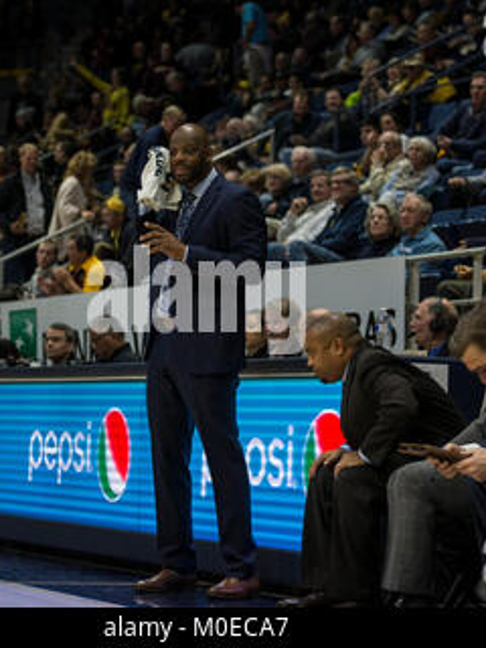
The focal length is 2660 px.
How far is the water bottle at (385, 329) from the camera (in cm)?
1564.8
